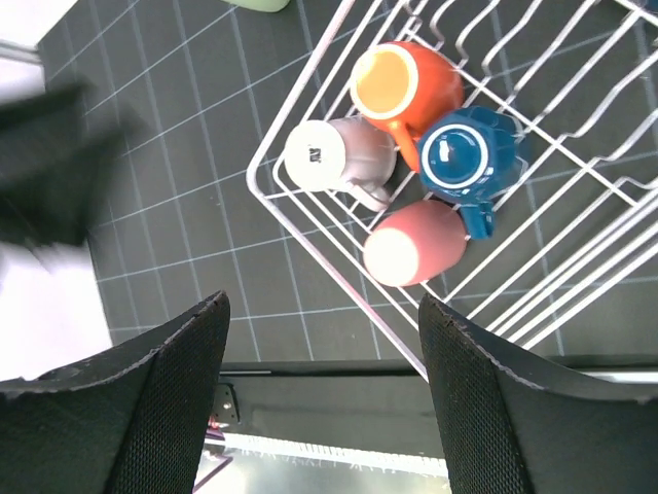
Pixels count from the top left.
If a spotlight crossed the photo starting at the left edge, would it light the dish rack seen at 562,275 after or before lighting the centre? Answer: after
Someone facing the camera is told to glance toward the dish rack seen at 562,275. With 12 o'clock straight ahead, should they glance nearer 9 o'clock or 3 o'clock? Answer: 9 o'clock
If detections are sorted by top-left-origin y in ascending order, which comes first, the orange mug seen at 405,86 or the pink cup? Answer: the orange mug
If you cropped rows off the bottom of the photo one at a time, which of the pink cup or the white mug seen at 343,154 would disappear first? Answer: the pink cup
